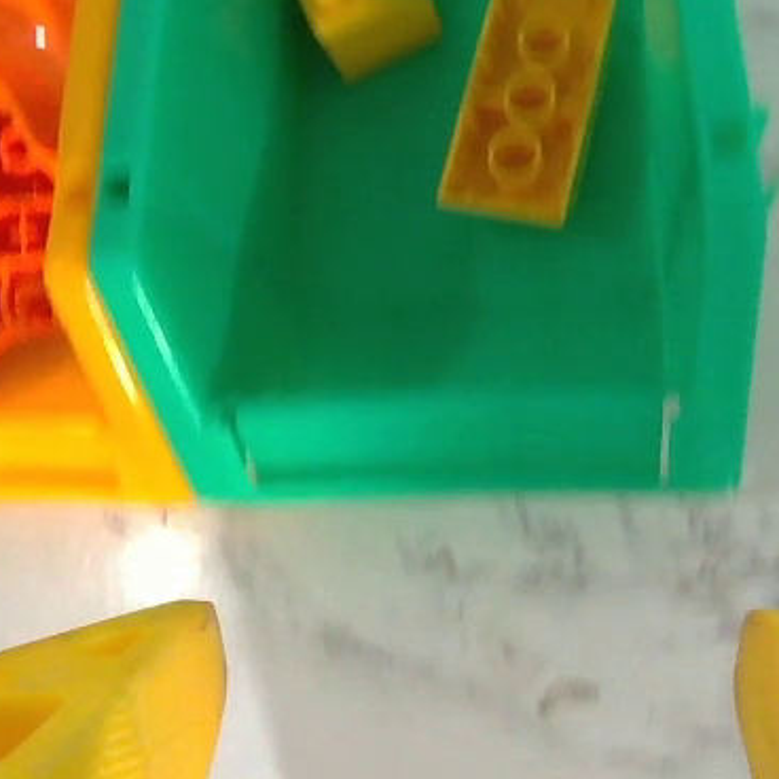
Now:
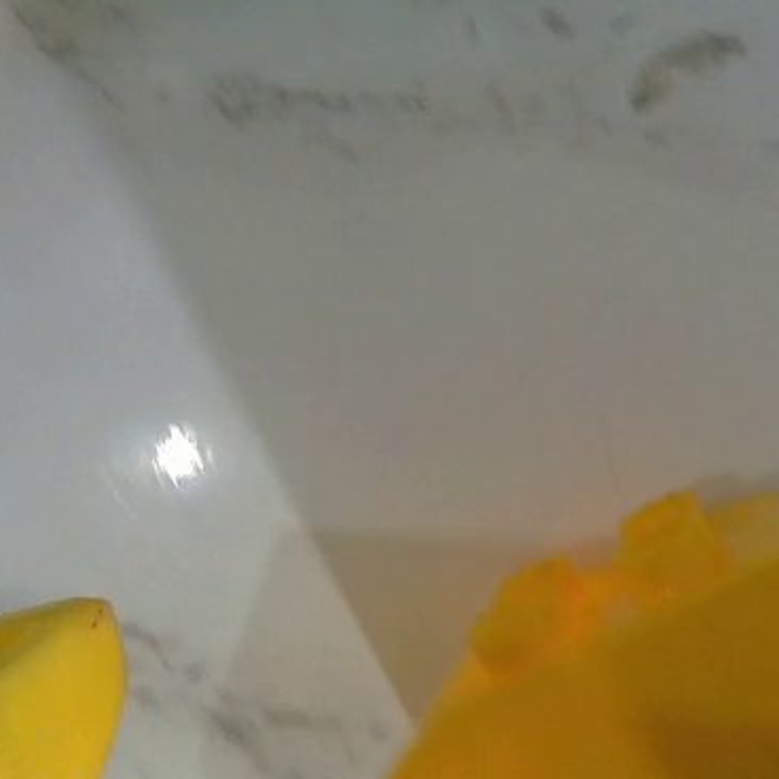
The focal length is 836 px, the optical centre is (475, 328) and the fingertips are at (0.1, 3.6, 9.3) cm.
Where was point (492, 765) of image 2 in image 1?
out of view
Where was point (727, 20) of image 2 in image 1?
[592, 678]
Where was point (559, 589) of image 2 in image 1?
out of view
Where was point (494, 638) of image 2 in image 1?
out of view
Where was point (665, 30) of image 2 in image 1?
[561, 674]
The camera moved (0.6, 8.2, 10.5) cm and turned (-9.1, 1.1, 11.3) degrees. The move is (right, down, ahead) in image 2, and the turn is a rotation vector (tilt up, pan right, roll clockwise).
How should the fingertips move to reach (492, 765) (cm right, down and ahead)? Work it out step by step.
Match in image 1: out of view, so can't triangulate
Estimated depth ≈ 7.3 cm
Right of the camera = (x − centre x) × depth / focal length = (492 − 475) × 7.3 / 836 = 0.1 cm
Down from the camera = (y − centre y) × depth / focal length = (765 − 328) × 7.3 / 836 = 3.8 cm
From the fingertips = (right, down, depth) − fingertips = (0.1, 3.8, 7.3) − (0.1, 3.6, 9.3) = (0.0, 0.2, -2.0) cm
If I closed now, would that point be between the fingertips? yes
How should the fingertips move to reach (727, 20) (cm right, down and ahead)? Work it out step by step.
Match in image 1: (592, 678)
Lens distortion: small
Without the rotation = (592, 678) rotated by (9.1, -1.1, -11.3) degrees = (621, 504)
Disparity in y = 504 − 20 = 484 px
Pixels from centre = 504 − 328 = 176 px
Depth = (focal length × move down − pixels from centre × move ahead) / disparity = (836 × 8.2 − 176 × 10.5) / 484 = (6855.2 − 1848) / 484 = 5007.2 / 484 = 10.3 cm
Right of the camera = (x − centre x) × depth / focal length = (727 − 475) × 10.3 / 836 = 3.1 cm
Down from the camera = (y − centre y) × depth / focal length = (20 − 328) × 10.3 / 836 = -3.8 cm
From the fingertips = (right, down, depth) − fingertips = (3.1, -3.8, 10.3) − (0.1, 3.6, 9.3) = (3.0, -7.4, 1.0) cm
If I closed now, would that point be between the fingertips? no
